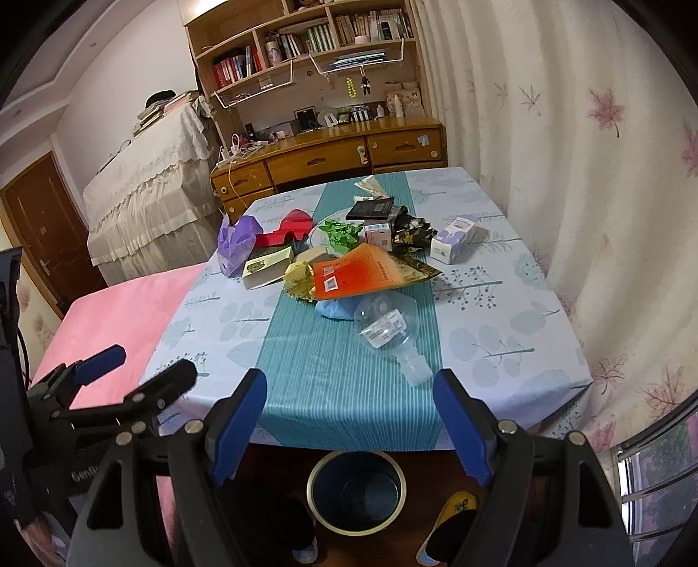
Q: Is the point at <455, 356> more remote from the camera than the point at <363, 164>? Reply YES or NO.
A: NO
Q: The point at <269, 349> — depth?
A: The estimated depth of the point at <269, 349> from the camera is 33.3 cm.
Q: 40 cm — is the point at <439, 100> closer than that to the camera? Reply YES or NO.
A: NO
Q: What distance separates the point at <275, 179> from the point at <455, 356>?
A: The straight-line distance between the point at <275, 179> and the point at <455, 356> is 120.6 cm.
